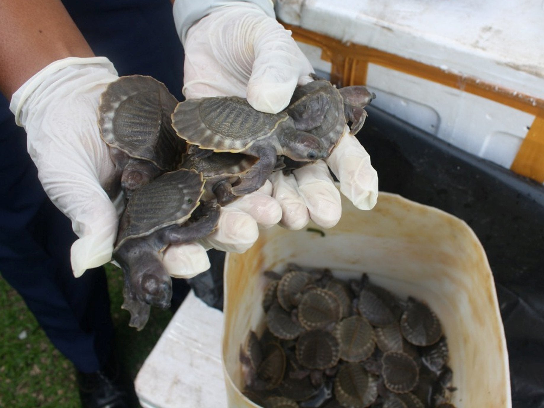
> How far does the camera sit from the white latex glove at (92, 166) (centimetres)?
Around 37.0 centimetres.
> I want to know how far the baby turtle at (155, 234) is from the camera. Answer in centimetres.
Roughly 33.9 centimetres.
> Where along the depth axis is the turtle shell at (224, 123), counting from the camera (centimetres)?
37.7 centimetres or so.
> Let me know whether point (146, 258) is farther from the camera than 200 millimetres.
yes
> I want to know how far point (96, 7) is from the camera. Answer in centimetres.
Its depth is about 45.8 centimetres.
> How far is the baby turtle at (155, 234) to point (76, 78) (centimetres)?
Estimated: 13.6 centimetres.
